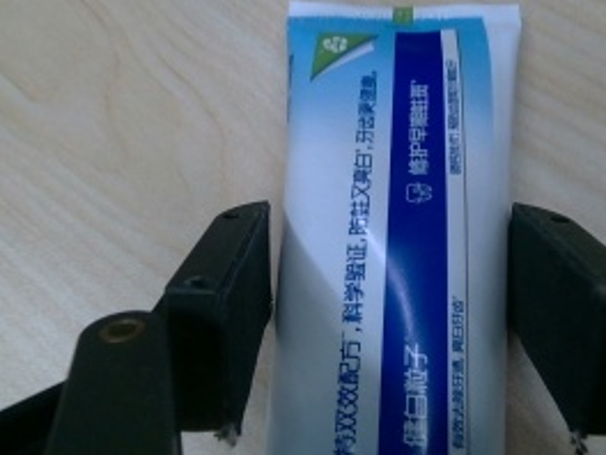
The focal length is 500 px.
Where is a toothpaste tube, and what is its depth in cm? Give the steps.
Position in the image: (389, 378)
Edges: (285, 237), (502, 245)
Size in the image = sqrt((502 - 285)^2 + (245 - 237)^2) = 217 px
Real size: about 3.9 cm
Depth = focal length * real size / size in the image = 500 * 3.9 / 217 = 9.0 cm
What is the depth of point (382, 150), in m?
0.105
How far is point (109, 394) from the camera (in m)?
0.054
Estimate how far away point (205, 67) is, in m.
0.133
